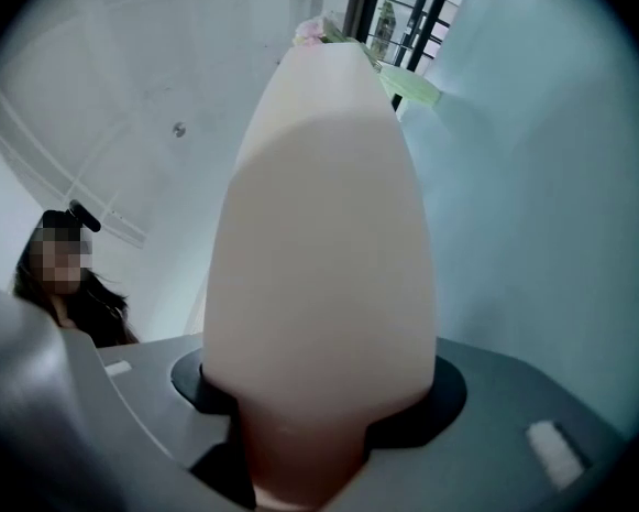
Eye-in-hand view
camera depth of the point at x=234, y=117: 2.29 metres
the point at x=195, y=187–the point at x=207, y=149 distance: 0.77 metres
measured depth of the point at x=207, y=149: 2.13 metres
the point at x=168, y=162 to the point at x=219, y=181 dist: 0.86 metres
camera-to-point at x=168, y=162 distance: 1.70 metres
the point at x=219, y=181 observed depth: 2.16 metres
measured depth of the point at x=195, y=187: 2.03 metres
